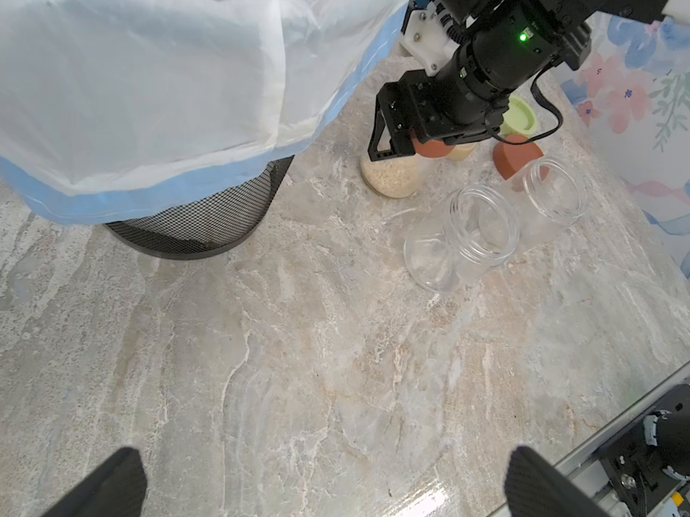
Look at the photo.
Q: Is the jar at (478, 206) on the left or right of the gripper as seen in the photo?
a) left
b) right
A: b
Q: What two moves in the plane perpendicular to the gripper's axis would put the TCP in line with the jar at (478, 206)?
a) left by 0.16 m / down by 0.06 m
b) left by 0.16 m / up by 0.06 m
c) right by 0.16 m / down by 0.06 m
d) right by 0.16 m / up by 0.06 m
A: c
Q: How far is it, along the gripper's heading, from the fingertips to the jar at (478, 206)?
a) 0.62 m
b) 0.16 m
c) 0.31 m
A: c
